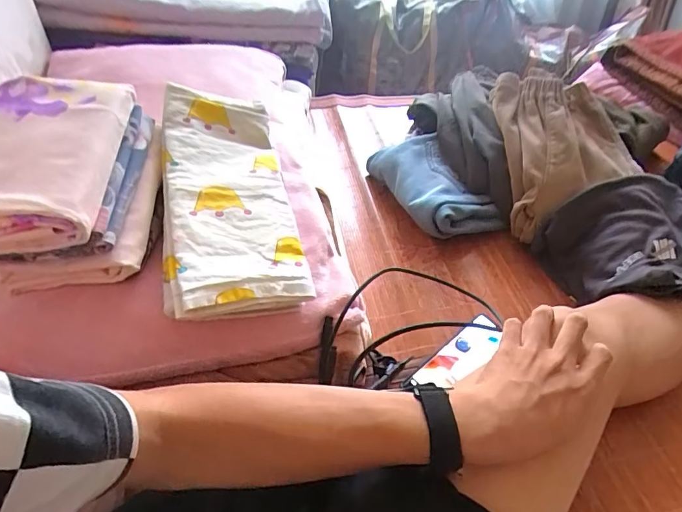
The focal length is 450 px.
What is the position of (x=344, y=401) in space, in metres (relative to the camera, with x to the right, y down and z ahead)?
(0.003, 0.111, 0.346)

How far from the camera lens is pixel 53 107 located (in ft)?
1.59

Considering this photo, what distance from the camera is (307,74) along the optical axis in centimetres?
110.7

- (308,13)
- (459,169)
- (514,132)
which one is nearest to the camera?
(514,132)

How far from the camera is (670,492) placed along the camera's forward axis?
18.06 inches

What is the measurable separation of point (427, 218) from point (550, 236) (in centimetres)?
20.0

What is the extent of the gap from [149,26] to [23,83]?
1.642 feet

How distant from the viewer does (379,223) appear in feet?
2.52

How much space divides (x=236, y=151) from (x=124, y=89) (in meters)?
0.13

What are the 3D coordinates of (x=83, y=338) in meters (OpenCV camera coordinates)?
(-0.252, 0.082, 0.473)

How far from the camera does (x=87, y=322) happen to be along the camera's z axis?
18.65 inches

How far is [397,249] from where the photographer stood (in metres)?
0.73

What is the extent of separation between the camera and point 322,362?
1.654 ft

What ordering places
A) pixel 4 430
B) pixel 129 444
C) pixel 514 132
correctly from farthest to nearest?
pixel 514 132 → pixel 129 444 → pixel 4 430

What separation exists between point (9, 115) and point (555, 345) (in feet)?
1.85

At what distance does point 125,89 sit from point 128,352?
28.8 centimetres

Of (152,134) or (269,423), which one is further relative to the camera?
(152,134)

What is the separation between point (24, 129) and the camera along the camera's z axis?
1.525 ft

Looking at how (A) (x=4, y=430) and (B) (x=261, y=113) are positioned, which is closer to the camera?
(A) (x=4, y=430)

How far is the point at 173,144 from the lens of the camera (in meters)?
0.54

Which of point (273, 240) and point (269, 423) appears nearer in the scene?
point (269, 423)

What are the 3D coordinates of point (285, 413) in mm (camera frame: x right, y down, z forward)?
(-39, 113, 331)

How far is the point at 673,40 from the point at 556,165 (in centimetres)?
84.2
